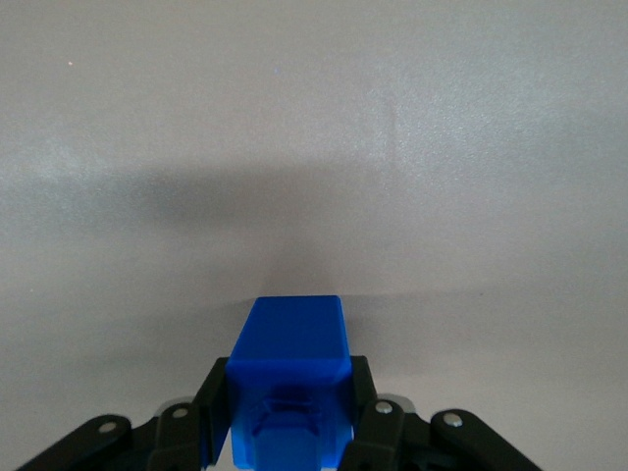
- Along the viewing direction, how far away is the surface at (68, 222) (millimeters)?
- 197 millimeters.
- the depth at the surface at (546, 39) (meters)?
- 0.179 meters.
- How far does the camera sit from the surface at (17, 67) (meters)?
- 0.183 meters.
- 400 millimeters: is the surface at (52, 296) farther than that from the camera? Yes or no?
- No.
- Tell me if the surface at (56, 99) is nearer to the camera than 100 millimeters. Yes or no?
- No.
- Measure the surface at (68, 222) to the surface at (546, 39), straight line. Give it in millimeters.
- 256 millimeters.
